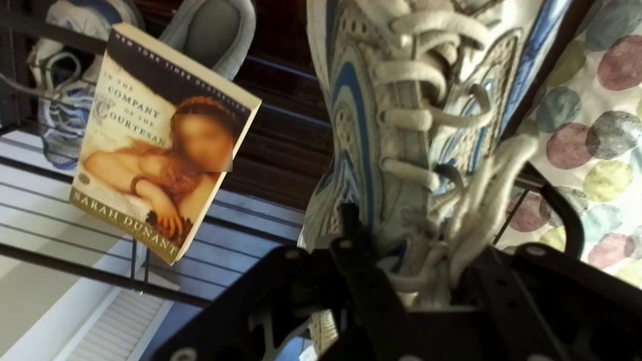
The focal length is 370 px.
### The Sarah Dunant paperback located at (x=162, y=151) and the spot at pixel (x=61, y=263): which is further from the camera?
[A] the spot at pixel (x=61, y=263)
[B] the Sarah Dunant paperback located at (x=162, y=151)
A

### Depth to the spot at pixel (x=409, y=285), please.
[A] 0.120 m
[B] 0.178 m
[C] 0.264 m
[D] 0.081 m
A

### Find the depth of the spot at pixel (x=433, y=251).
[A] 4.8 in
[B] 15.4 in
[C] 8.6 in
A

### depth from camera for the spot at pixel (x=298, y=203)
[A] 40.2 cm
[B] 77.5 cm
B

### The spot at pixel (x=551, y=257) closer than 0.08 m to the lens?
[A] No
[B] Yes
A

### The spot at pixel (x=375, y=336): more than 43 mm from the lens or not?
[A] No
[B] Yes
B

